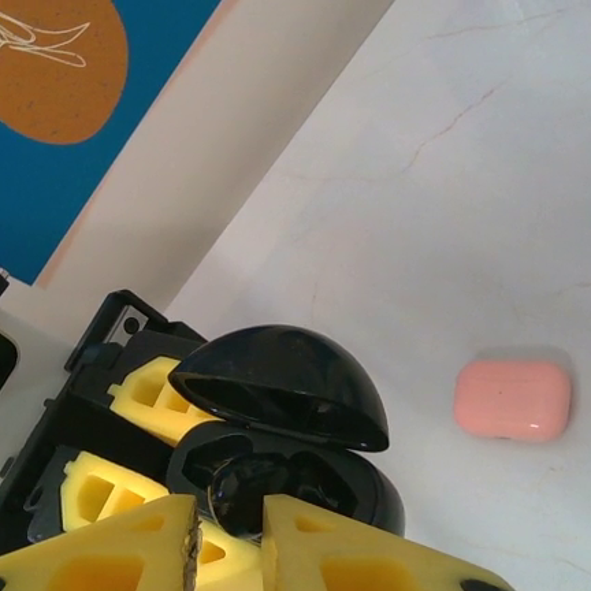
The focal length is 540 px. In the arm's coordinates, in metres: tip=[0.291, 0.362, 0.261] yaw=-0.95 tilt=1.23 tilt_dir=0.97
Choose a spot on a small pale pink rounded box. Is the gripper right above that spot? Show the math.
Small pale pink rounded box: pixel (517, 400)
Where the gripper would land: (229, 520)
Offset right in the image ≈ 0.000 m
Offset up in the image ≈ 0.110 m
Image right, in the arm's axes = (cos(yaw), sin(yaw)) = (cos(-0.95), sin(-0.95)) = (0.582, -0.813)
Image up, in the arm's axes = (-sin(yaw), cos(yaw)) = (0.813, 0.582)
Move = offset right * image right + offset up * image up = 0.000 * (0.582, -0.813) + 0.110 * (0.813, 0.582) = (0.089, 0.064) m
Goal = tip + move = (0.291, 0.362) + (0.089, 0.064) = (0.380, 0.426) m
Length of the move = sqrt(0.089^2 + 0.064^2) = 0.110 m
Lined up (within 0.02 m)? 0.110 >= 0.02, so no
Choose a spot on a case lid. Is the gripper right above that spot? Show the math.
Case lid: pixel (281, 379)
Where the gripper would land: (229, 520)
Offset right in the image ≈ 0.013 m
Offset up in the image ≈ 0.023 m
Image right, in the arm's axes = (cos(yaw), sin(yaw)) = (cos(-0.95), sin(-0.95)) = (0.582, -0.813)
Image up, in the arm's axes = (-sin(yaw), cos(yaw)) = (0.813, 0.582)
Move = offset right * image right + offset up * image up = 0.013 * (0.582, -0.813) + 0.023 * (0.813, 0.582) = (0.026, 0.003) m
Goal = tip + move = (0.291, 0.362) + (0.026, 0.003) = (0.317, 0.365) m
Length of the move = sqrt(0.026^2 + 0.003^2) = 0.026 m
Lined up (within 0.02 m)? 0.026 >= 0.02, so no
